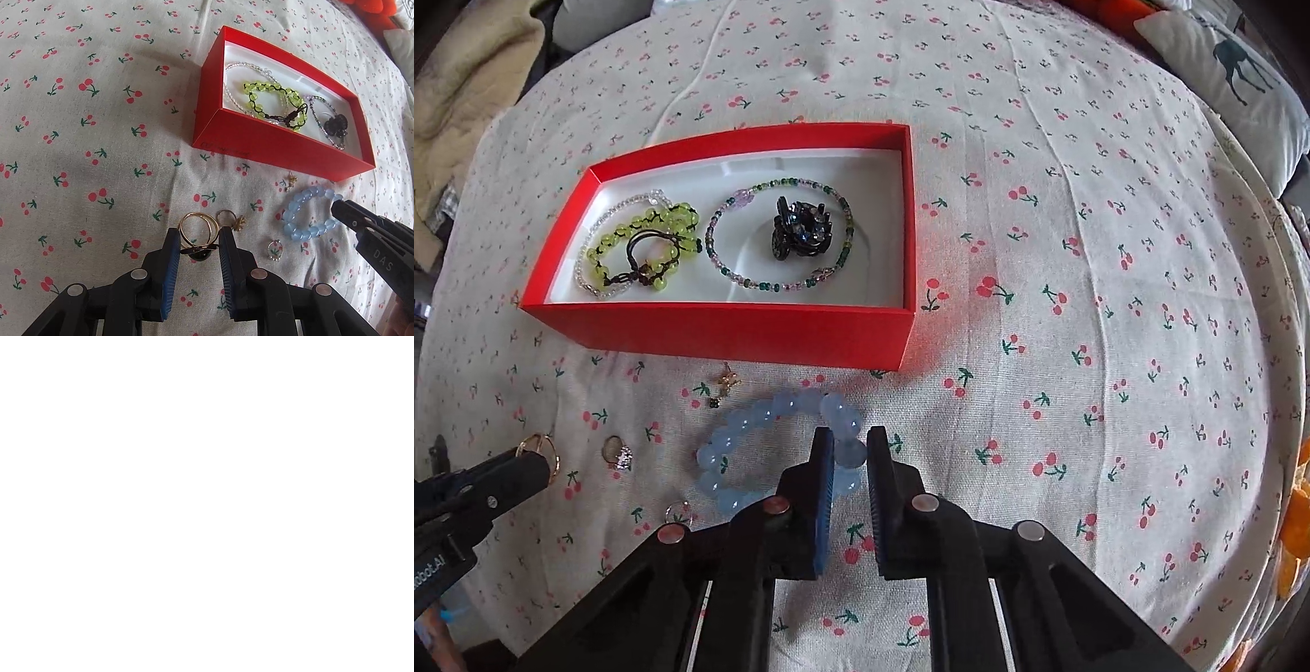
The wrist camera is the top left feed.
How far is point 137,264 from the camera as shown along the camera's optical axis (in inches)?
4.99

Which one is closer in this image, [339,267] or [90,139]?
[90,139]

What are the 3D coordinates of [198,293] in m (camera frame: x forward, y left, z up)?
(0.135, 0.006, -0.091)

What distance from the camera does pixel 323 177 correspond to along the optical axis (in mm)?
209

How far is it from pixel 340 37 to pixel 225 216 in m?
0.448

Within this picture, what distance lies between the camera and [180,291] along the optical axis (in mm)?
130

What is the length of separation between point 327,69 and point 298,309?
33.2 cm

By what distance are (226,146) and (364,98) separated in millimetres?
356

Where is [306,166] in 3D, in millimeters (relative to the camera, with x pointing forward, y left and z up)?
(186, -95, 2)

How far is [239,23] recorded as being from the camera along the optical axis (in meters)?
0.221

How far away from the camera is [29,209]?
0.357 ft

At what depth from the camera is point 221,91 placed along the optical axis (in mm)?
125

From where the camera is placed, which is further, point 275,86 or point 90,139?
point 275,86

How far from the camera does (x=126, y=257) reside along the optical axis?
12.7cm

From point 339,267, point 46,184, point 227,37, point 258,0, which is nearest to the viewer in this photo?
point 46,184

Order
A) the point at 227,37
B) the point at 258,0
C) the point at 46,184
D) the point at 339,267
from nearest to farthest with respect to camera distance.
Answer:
the point at 46,184
the point at 227,37
the point at 339,267
the point at 258,0

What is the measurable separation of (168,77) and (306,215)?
0.612 feet

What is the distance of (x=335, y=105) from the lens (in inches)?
7.92

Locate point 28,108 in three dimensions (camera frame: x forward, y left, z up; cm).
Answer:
(12.0, 14.2, 5.0)

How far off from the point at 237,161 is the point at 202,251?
8.6 cm

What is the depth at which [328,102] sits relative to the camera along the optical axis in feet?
0.654

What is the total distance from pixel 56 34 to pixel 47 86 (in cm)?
7.2
